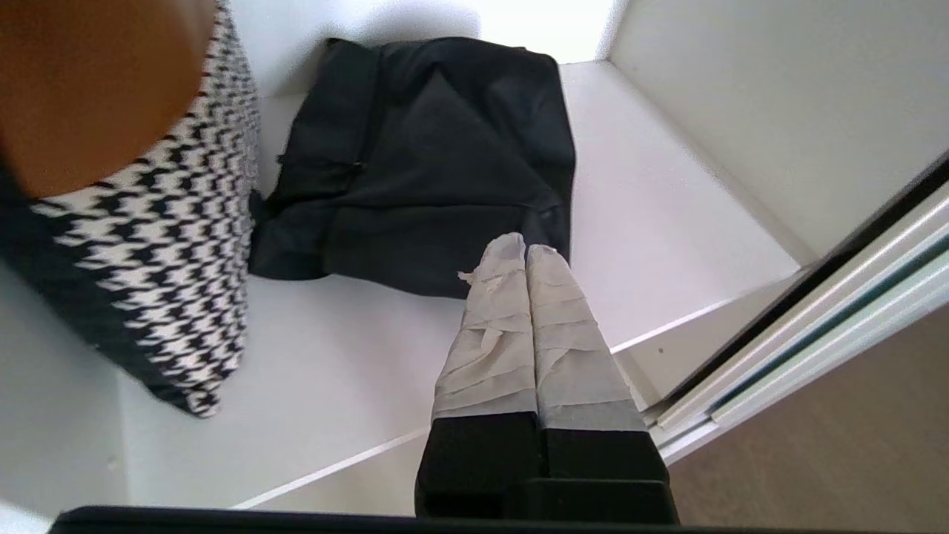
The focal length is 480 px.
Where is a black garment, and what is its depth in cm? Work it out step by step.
Pixel: (430, 158)
Endpoints: (285, 149), (571, 180)
Apparent size = √((571 − 285)² + (180 − 149)²) = 288 px
True size ≈ 30.9 cm
Distance = focal length × true size / apparent size = 480 × 30.9 / 288 = 51.5 cm
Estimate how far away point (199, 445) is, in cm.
36.9
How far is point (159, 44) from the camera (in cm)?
26.1
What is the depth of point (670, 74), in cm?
72.6
